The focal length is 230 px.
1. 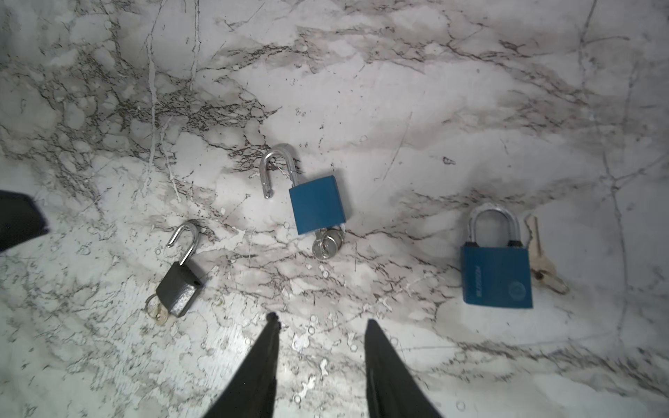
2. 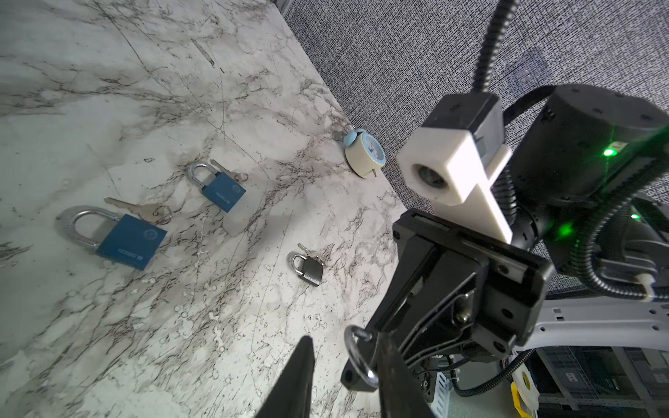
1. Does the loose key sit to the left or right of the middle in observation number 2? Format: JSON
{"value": "left"}
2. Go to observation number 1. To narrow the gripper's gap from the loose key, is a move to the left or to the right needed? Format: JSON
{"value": "right"}
